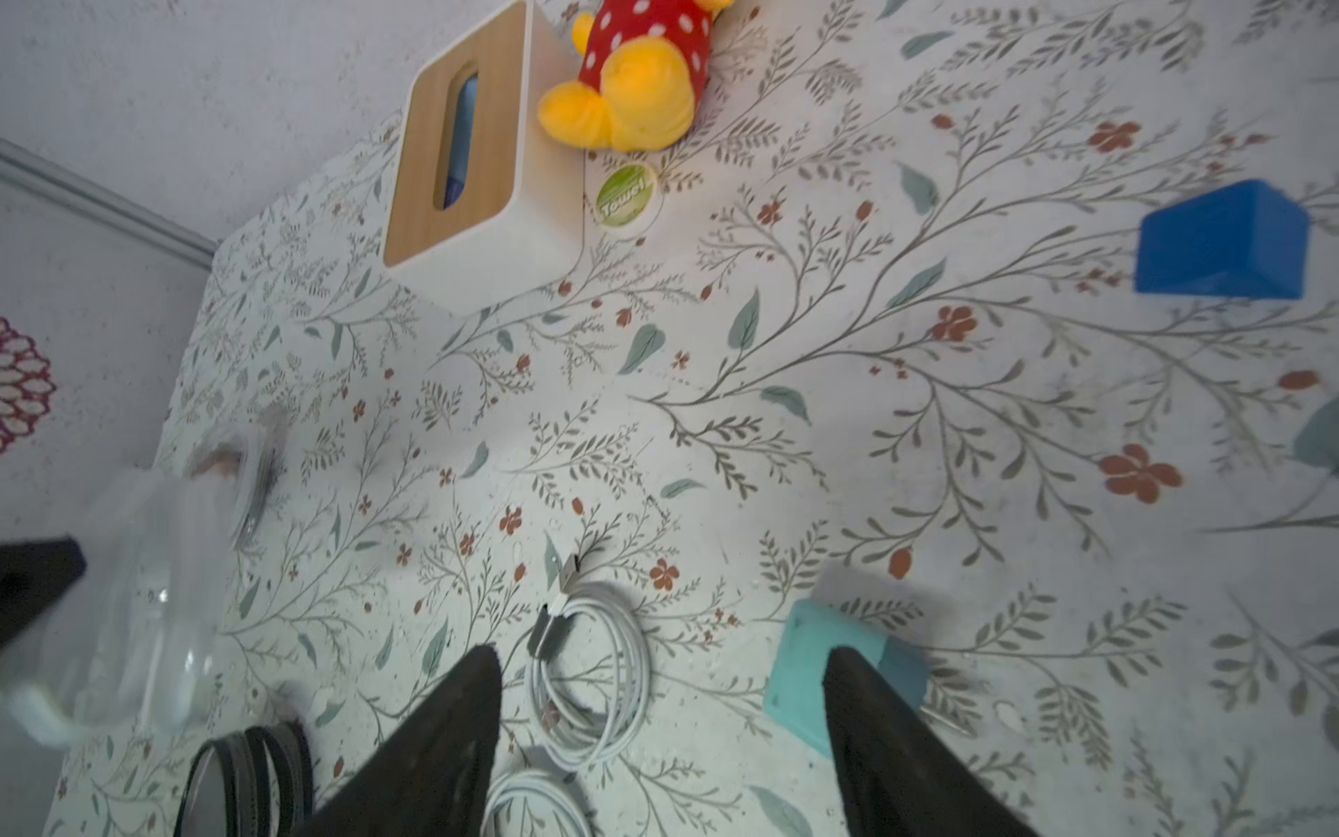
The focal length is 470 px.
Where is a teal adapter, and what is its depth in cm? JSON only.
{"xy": [804, 674], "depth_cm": 16.2}
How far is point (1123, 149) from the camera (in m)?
0.18
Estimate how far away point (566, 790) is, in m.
0.22
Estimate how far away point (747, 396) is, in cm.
23.0
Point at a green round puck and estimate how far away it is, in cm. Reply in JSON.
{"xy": [625, 192], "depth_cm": 29.2}
